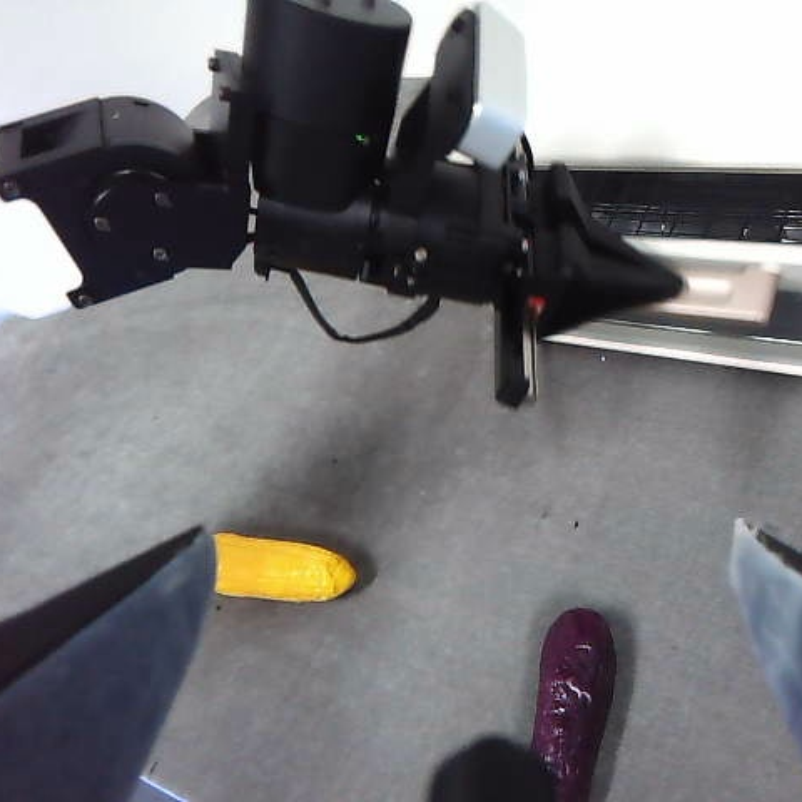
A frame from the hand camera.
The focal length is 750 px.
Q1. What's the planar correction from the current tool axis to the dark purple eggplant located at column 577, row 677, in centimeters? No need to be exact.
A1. right by 5 / down by 22

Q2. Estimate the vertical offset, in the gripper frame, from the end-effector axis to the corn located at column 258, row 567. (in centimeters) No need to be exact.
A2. down by 22

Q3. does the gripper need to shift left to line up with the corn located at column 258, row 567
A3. Yes

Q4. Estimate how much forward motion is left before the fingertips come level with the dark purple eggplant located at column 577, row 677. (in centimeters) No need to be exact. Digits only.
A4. 22

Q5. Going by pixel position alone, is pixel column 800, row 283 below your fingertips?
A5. No

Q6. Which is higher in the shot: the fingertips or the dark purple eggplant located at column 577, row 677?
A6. The fingertips

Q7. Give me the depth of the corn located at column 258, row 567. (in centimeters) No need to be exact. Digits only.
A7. 52

